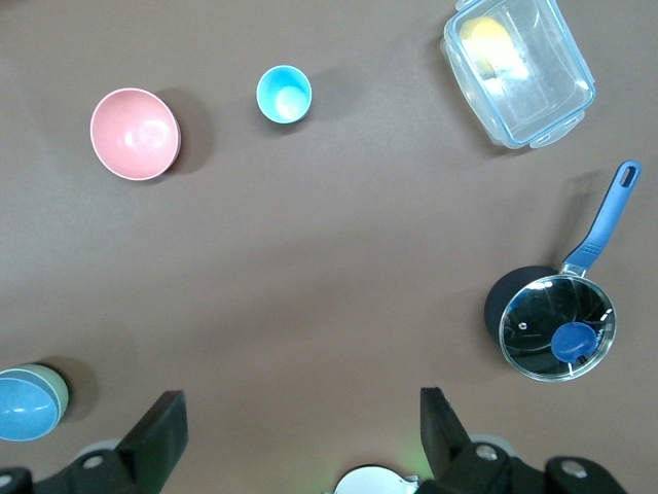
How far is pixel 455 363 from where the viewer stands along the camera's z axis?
2.272 feet

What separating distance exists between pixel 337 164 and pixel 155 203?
0.310 metres

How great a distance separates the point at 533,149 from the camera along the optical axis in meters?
0.613

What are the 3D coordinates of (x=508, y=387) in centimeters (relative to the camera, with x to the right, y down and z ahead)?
(31.2, 24.5, 69.7)

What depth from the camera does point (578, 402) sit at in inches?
27.38

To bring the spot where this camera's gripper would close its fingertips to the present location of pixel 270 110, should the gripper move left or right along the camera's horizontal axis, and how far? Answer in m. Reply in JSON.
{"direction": "left", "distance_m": 0.080}

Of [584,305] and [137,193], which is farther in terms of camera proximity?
[137,193]

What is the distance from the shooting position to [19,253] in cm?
69.2

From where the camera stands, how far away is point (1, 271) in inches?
27.58

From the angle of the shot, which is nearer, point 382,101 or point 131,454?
point 131,454

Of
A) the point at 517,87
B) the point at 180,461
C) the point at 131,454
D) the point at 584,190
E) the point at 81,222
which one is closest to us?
the point at 131,454

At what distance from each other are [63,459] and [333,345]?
1.935ft

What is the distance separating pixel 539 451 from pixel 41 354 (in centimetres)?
93.4

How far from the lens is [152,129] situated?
62.3 centimetres

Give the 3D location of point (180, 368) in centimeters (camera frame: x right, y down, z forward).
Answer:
(-27.5, 21.9, 72.2)

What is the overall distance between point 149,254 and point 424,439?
639 mm

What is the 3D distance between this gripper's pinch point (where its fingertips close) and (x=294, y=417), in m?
0.621

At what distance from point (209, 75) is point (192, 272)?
1.050 feet

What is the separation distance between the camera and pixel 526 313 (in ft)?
1.898

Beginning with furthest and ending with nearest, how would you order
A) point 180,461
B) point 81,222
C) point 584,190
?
point 180,461 > point 81,222 > point 584,190

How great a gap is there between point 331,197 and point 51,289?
526mm

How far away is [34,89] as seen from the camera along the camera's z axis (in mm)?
633

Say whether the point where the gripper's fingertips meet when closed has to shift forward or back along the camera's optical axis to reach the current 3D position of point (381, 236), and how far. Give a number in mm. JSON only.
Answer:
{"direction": "forward", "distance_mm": 489}

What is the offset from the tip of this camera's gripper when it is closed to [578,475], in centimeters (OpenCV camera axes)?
(6.8, -0.7, -7.2)

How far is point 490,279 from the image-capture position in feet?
2.161

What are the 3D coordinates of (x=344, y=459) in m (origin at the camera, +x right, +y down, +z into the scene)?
(0.025, 0.395, 0.742)

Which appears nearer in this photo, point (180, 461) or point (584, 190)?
point (584, 190)
